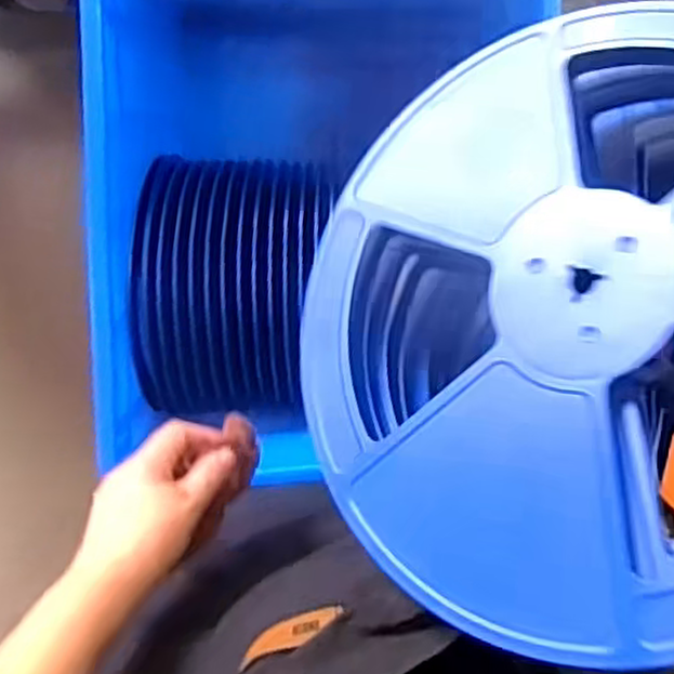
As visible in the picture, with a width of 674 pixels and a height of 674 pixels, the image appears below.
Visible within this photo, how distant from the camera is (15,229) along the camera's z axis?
4.652 ft

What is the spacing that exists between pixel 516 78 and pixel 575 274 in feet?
0.423

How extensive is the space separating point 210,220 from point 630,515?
0.715 meters

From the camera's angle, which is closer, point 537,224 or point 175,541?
point 537,224

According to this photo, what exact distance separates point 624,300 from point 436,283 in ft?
0.557

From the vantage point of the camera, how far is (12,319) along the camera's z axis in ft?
5.075

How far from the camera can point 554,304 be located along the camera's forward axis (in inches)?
14.76

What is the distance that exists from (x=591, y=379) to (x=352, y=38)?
93.8 cm

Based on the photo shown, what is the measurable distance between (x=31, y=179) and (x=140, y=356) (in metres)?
0.595

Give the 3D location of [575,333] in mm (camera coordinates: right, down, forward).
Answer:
(114, -2, 365)

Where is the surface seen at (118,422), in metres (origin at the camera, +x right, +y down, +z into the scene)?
(-0.218, 0.080, 0.909)

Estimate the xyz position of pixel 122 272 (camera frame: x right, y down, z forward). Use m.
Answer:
(-0.221, -0.077, 0.903)

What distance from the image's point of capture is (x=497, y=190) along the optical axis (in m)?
0.411

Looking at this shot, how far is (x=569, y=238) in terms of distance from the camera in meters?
0.378

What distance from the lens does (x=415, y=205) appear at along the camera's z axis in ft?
1.421

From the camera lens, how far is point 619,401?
35.3 centimetres

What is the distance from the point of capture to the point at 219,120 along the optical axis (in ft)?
3.976

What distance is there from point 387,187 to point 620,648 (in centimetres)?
25.8

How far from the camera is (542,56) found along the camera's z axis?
1.364ft
